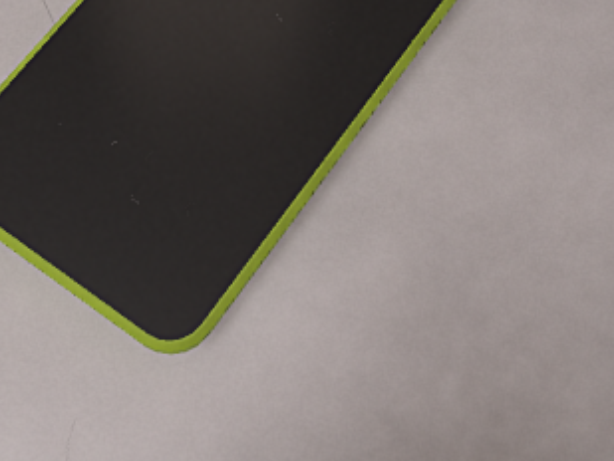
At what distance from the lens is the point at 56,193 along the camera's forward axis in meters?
0.207

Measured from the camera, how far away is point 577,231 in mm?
223

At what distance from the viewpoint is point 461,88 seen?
0.230 metres

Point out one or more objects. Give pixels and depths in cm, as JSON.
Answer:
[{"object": "phone", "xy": [229, 54], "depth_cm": 21.8}]

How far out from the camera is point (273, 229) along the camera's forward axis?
0.209 meters

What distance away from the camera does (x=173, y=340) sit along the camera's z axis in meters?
0.201

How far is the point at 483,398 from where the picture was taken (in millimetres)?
212

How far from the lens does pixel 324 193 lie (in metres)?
0.220
